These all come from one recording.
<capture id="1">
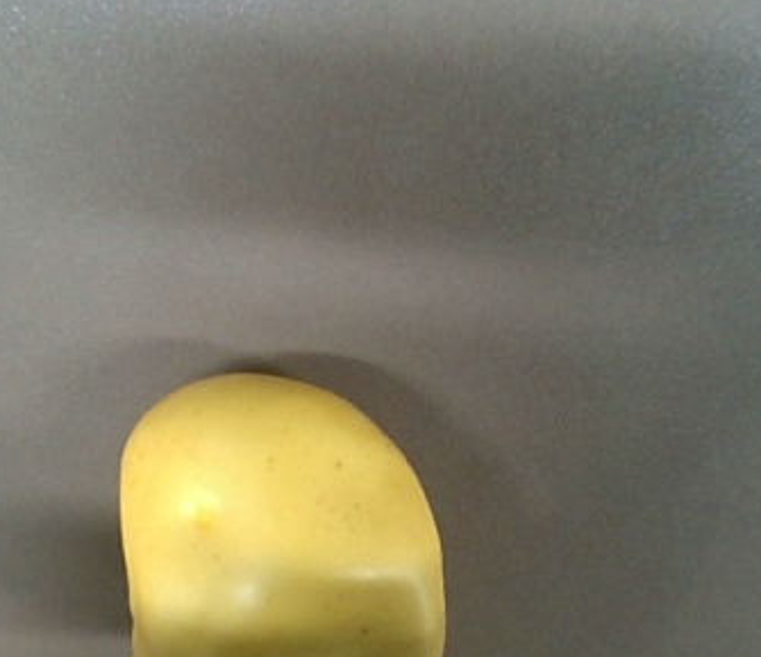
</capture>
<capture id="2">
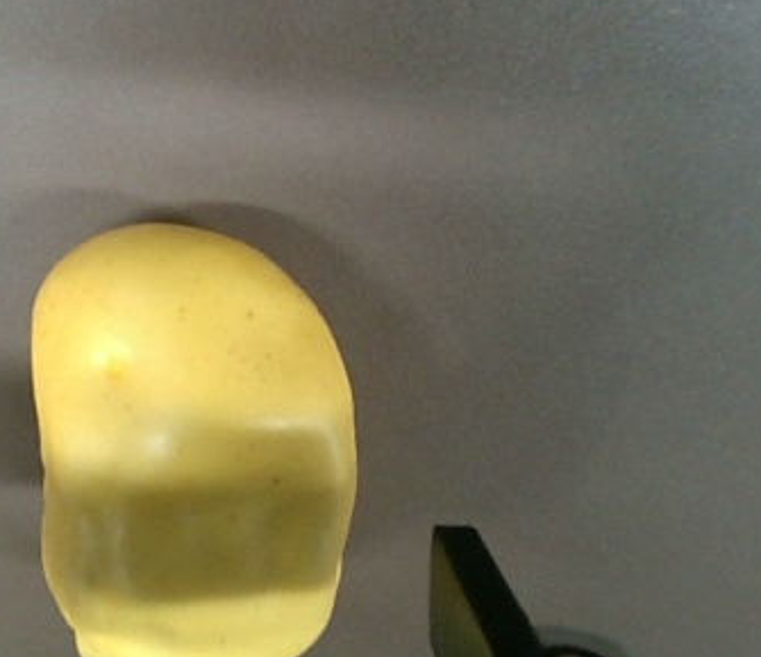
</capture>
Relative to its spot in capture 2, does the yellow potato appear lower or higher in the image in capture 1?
lower
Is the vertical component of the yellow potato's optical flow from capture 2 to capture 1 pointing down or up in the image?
down
